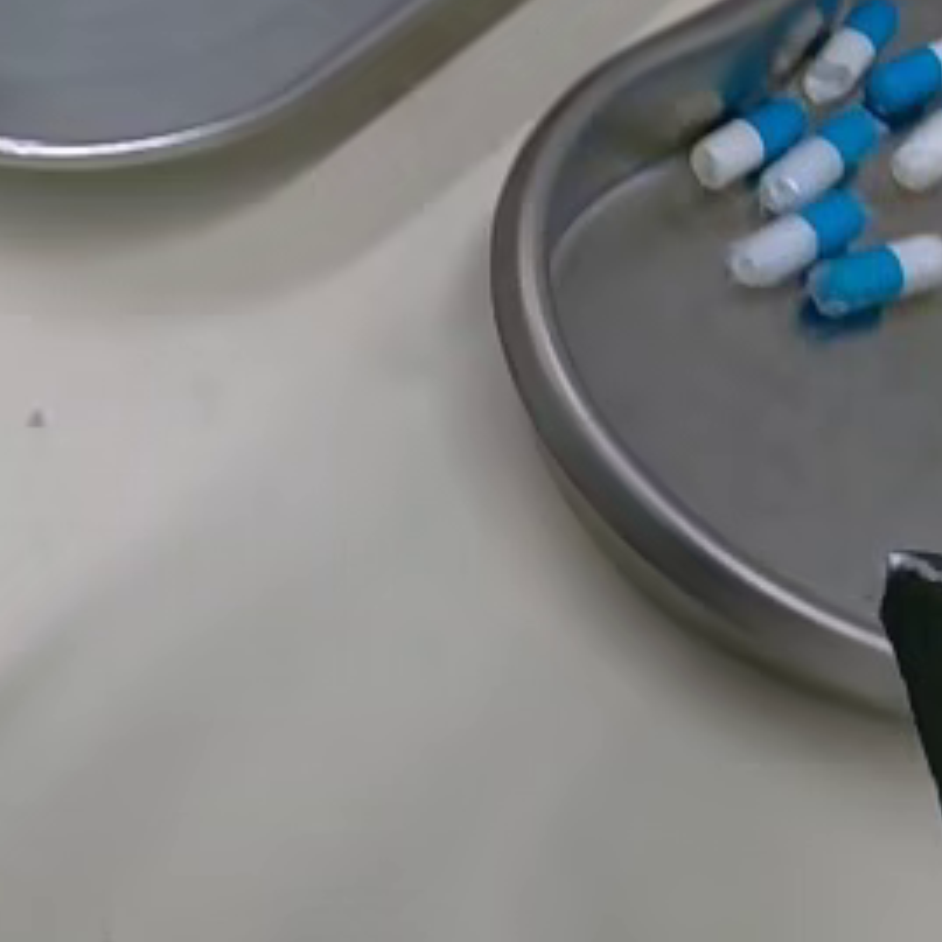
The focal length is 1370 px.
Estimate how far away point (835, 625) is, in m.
0.15
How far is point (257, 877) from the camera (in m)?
0.15
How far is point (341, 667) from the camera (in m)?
0.17
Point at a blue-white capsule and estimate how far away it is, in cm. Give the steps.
Position in the image: (768, 257)
Edge pixels: (731, 274), (863, 209)
Apparent size = √((863 − 731)² + (274 − 209)²) = 147 px
Real size ≈ 2.2 cm
Distance from the camera = focal length × real size / apparent size = 1370 × 2.2 / 147 = 20.5 cm
